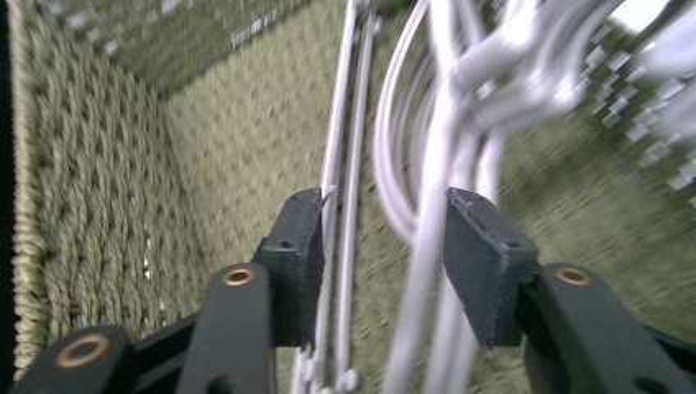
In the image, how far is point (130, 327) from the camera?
15.8 centimetres

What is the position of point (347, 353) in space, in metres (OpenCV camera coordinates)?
(-0.001, 0.088, 0.200)

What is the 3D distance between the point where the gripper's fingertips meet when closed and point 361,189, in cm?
11.9

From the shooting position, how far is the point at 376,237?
0.218 m

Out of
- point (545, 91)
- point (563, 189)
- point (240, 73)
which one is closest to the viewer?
point (545, 91)

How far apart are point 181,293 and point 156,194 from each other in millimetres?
70

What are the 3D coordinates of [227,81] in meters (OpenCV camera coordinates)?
(-0.102, -0.097, 0.298)

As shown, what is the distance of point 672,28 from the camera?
127mm

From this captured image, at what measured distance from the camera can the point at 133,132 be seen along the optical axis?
24.6 cm

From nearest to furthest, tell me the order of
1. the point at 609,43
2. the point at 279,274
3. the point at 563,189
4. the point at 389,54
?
the point at 279,274 → the point at 609,43 → the point at 563,189 → the point at 389,54

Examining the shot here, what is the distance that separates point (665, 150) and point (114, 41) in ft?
1.147

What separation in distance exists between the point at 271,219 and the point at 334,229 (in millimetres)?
47

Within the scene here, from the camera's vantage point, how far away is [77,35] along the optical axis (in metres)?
0.247

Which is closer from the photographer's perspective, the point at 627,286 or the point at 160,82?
the point at 627,286

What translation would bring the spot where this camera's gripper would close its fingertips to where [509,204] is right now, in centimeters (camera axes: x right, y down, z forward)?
(8.2, -0.3, 8.9)

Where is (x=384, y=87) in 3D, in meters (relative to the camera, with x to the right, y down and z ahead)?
(0.025, -0.076, 0.249)

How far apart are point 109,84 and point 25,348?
0.638 feet

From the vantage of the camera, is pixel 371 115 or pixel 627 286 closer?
pixel 627 286

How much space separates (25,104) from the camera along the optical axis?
0.570ft

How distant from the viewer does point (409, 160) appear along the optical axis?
0.751 ft

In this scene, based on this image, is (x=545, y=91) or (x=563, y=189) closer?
(x=545, y=91)

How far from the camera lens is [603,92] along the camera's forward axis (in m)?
0.176

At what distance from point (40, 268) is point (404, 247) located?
170 mm

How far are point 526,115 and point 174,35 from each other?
271 mm

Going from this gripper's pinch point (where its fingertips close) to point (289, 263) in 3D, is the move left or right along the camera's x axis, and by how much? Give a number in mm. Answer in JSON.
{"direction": "left", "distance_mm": 22}

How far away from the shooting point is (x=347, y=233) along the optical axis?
0.220 metres

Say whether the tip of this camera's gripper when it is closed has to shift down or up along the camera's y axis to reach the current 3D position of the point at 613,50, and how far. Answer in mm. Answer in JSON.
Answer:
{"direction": "up", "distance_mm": 72}
